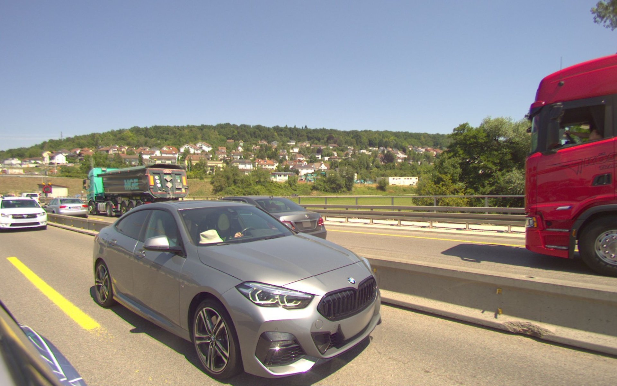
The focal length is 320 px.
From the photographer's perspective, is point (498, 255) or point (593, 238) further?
point (498, 255)

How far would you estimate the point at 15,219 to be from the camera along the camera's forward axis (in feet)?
48.1

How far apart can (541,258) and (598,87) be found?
138 inches

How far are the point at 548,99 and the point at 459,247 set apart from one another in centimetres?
408

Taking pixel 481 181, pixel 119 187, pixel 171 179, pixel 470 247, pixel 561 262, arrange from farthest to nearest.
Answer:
pixel 481 181 > pixel 119 187 > pixel 171 179 > pixel 470 247 > pixel 561 262

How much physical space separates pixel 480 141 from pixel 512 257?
43151 millimetres

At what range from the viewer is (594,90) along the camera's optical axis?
5684mm

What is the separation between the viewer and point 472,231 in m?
11.4

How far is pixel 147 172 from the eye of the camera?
18.7 m

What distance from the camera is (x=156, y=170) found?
18921mm

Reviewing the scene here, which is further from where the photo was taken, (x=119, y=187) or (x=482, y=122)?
(x=482, y=122)

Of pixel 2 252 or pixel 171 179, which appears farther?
pixel 171 179

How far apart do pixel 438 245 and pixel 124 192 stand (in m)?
19.7

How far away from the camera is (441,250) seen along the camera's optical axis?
828 centimetres

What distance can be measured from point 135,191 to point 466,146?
1780 inches

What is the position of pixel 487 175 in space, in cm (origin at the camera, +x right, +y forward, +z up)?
(2718, 4737, 238)

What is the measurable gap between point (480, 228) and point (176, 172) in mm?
16568

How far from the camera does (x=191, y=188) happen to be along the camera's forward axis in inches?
793

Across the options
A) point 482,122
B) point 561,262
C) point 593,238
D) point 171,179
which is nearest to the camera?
point 593,238

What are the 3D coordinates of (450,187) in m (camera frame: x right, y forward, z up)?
(19.63, 42.90, 0.64)

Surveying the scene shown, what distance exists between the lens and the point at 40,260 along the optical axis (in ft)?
25.3

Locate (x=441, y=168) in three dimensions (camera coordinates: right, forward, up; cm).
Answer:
(1929, 4479, 315)

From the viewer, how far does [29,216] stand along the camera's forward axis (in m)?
15.0
